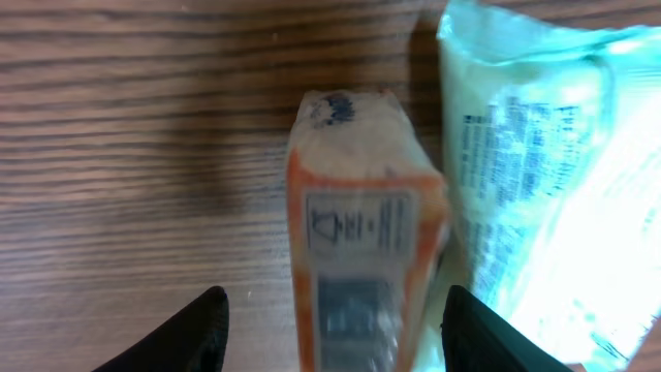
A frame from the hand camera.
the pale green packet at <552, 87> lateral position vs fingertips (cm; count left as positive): -5
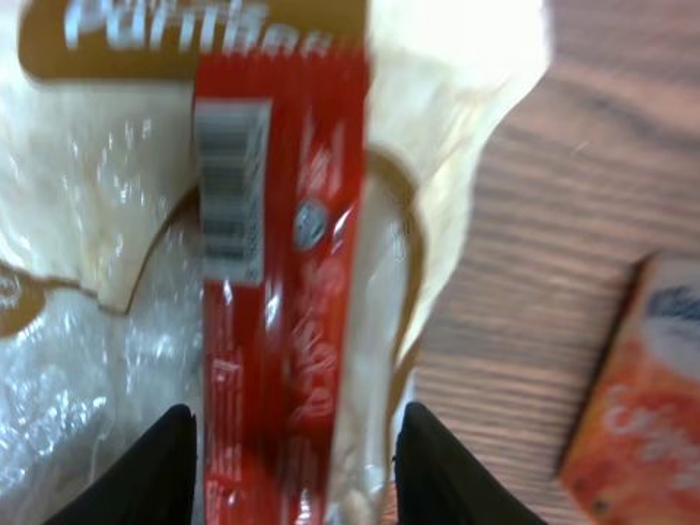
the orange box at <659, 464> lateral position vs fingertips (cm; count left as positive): -9
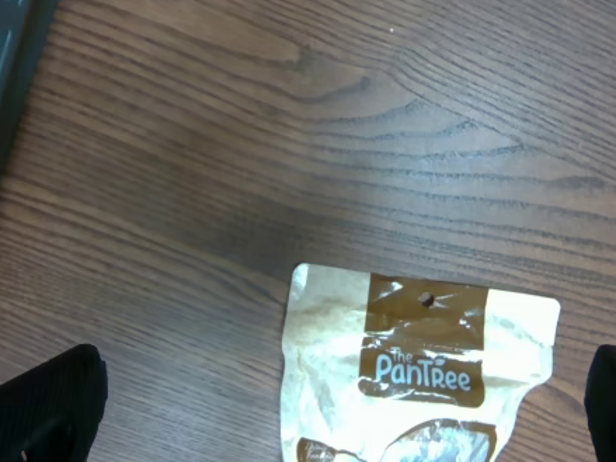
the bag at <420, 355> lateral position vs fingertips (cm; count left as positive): -5
